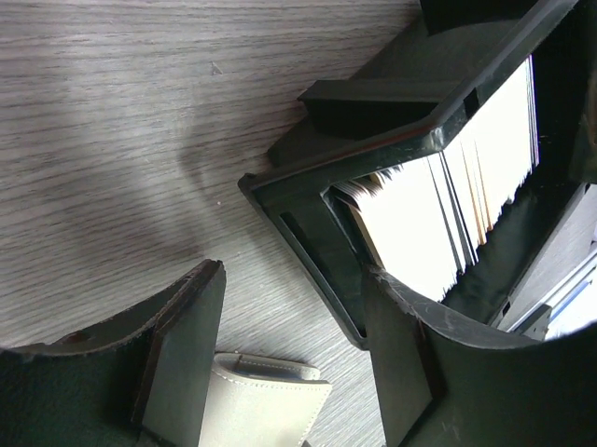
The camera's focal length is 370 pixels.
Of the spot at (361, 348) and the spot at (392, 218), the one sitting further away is the spot at (361, 348).
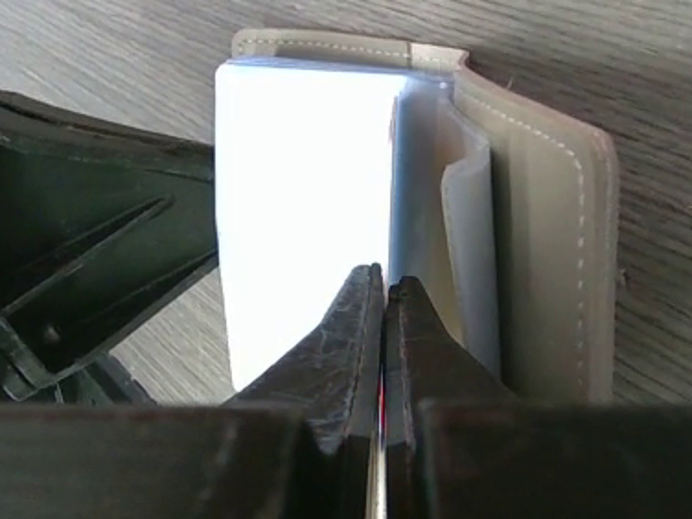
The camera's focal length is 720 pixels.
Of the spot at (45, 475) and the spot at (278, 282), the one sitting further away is the spot at (278, 282).
